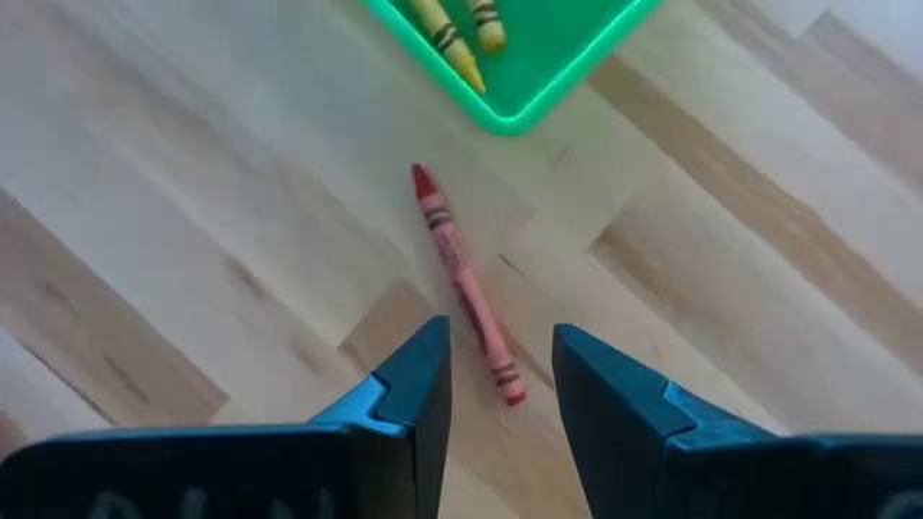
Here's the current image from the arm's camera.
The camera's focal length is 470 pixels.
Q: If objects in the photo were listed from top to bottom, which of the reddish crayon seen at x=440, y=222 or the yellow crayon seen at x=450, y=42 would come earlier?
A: the yellow crayon
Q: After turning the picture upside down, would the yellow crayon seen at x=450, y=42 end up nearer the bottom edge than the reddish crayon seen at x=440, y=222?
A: yes
